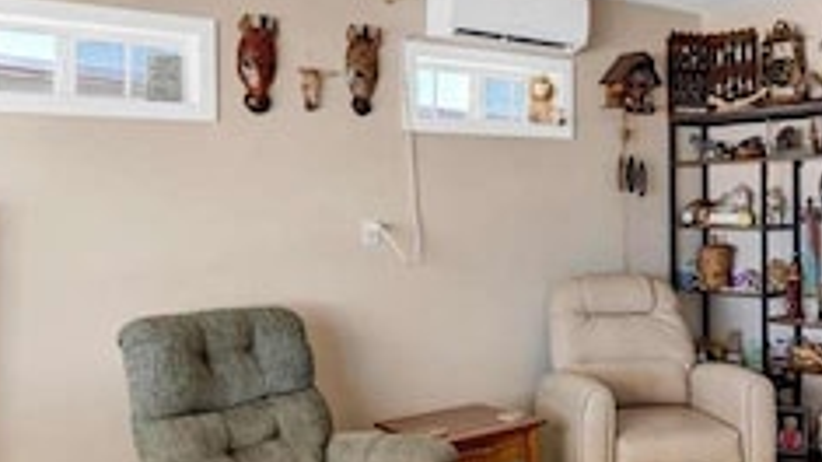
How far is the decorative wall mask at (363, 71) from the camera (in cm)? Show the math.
Endpoints: (365, 24), (358, 117)
Physical size ≈ 39.2 cm
Size in the image = √((365 − 358)² + (117 − 24)²) = 93 px
Focal length ≈ 960 px
Distance from the camera = focal length × physical size ÷ size in the image = 960 × 39.2 ÷ 93 = 404.6 cm
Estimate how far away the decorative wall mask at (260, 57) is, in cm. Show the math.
Endpoints: (259, 13), (256, 115)
Physical size ≈ 39.8 cm
Size in the image = √((259 − 256)² + (115 − 13)²) = 102 px
Distance from the camera = focal length × physical size ÷ size in the image = 960 × 39.8 ÷ 102 = 374.6 cm
